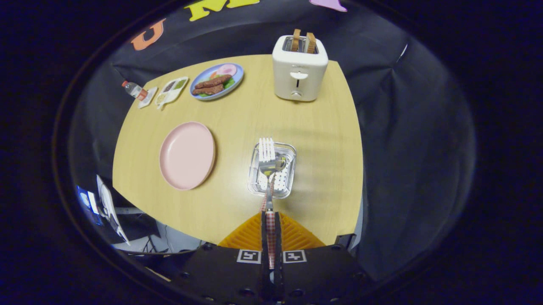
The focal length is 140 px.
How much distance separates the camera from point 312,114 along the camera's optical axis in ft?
1.17

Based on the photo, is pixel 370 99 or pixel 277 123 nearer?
pixel 277 123

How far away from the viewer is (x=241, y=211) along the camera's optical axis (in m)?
0.31

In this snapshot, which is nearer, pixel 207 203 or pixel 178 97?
pixel 207 203

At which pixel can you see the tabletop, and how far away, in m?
(254, 114), 0.367 m

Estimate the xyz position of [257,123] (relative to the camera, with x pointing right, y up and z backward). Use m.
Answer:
(-0.048, 0.098, -0.360)

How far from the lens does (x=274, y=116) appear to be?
1.188ft

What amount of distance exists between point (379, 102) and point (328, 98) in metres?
0.57

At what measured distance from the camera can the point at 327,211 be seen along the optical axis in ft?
0.97

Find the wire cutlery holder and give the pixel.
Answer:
[281,184]

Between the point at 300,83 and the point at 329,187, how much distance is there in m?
0.30

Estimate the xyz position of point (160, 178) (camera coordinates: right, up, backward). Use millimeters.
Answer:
(-389, -94, -333)

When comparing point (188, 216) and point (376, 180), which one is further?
point (376, 180)

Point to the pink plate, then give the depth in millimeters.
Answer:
(187,155), 340 millimeters

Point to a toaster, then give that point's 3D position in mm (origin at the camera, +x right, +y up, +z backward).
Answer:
(299,69), at (51, 208, -232)

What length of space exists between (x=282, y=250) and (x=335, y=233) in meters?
0.31

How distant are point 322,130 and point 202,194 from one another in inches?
15.06

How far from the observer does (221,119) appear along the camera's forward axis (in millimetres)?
370

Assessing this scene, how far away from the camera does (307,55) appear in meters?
0.21

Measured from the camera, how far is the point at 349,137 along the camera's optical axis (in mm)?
335

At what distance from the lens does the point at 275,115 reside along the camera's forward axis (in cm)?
36.2
